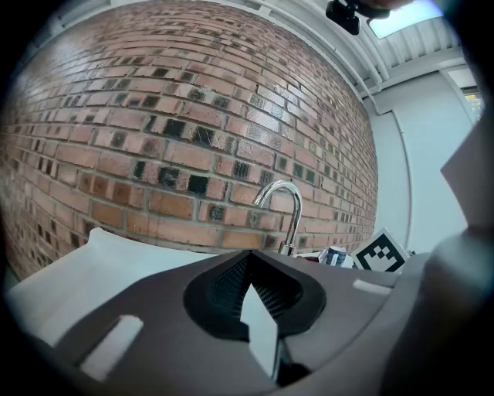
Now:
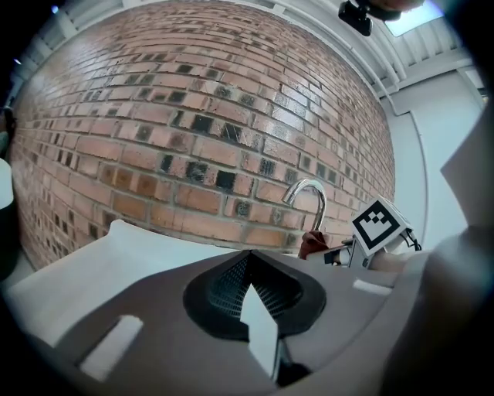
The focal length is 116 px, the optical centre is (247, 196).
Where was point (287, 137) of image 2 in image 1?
[262, 138]
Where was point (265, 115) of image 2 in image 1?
[239, 117]
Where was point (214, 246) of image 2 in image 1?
[190, 251]
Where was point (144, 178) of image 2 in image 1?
[119, 185]
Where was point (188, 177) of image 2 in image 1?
[160, 183]
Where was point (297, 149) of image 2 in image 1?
[273, 150]
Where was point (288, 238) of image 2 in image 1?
[266, 240]
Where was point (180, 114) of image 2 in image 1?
[153, 119]
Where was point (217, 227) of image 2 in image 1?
[192, 233]
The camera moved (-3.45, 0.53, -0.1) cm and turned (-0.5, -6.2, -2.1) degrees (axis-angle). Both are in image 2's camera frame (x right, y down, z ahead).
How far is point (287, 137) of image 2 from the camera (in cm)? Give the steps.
In image 1: (262, 138)
Lens distortion: too large to triangulate
Depth: about 31.9 cm
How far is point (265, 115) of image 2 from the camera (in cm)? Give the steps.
In image 1: (239, 117)
Lens distortion: too large to triangulate
Depth: about 29.7 cm
